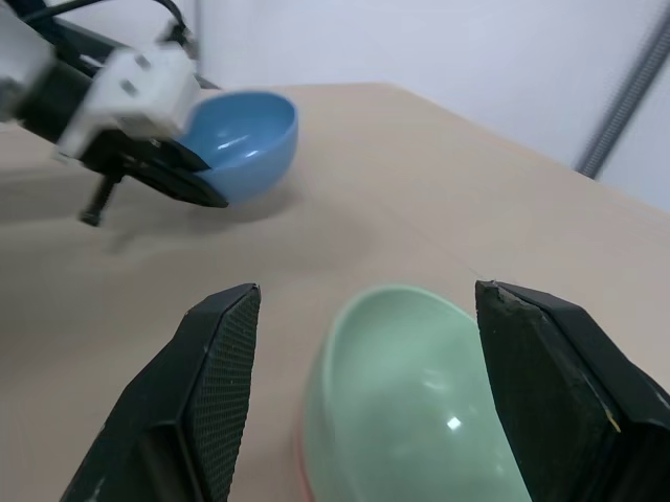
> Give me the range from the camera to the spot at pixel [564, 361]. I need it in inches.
I'd say 2.5 inches.
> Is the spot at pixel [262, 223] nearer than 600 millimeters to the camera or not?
Yes
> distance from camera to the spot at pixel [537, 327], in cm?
It's roughly 7.2 centimeters from the lens.
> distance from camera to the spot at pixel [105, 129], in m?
Roughly 0.238 meters.
